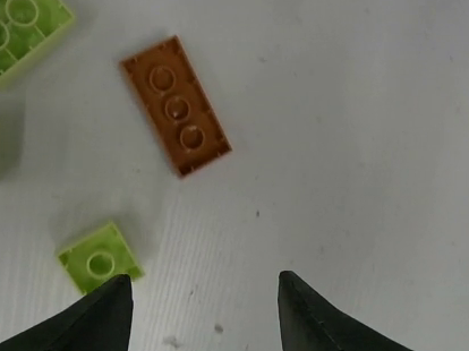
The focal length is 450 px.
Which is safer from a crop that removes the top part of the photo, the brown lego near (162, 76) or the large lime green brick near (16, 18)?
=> the brown lego
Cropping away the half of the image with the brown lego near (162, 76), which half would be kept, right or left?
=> right
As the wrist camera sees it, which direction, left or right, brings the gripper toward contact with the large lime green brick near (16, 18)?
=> left
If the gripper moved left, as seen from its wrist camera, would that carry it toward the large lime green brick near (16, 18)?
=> yes
